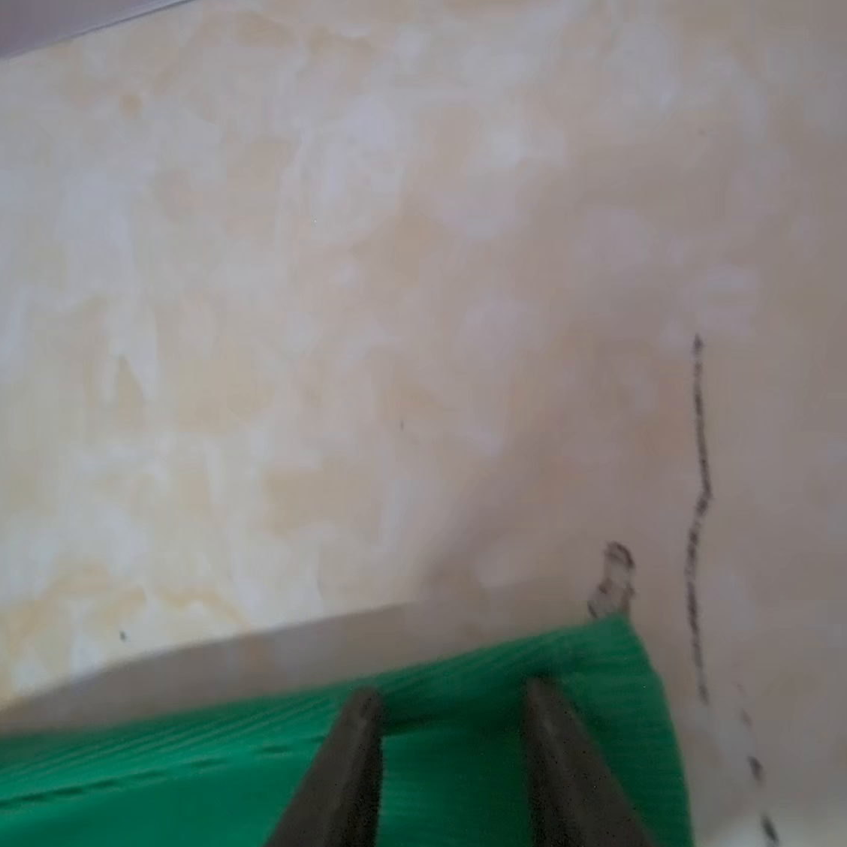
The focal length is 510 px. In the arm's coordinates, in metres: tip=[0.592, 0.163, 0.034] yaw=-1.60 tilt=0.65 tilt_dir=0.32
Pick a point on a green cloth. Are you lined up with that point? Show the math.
Green cloth: at (113, 803)
Spot straight below the gripper: (452, 714)
Offset right in the picture ≈ -0.083 m
Offset up in the picture ≈ -0.026 m
Picture right, in the arm's axes = (cos(yaw), sin(yaw)) = (cos(-1.60), sin(-1.60)) = (-0.029, -1.000)
Picture up, in the arm's axes = (-sin(yaw), cos(yaw)) = (1.000, -0.029)
Move = offset right × picture right + offset up × picture up = -0.083 × (-0.029, -1.000) + (-0.026) × (1.000, -0.029) = (-0.024, 0.084) m
Goal = tip + move = (0.592, 0.163) + (-0.024, 0.084) = (0.568, 0.247) m
Distance to move = √((-0.024)² + 0.084²) = 0.087 m
Lined up (within 0.02 m)? 0.087 ≥ 0.02, so no
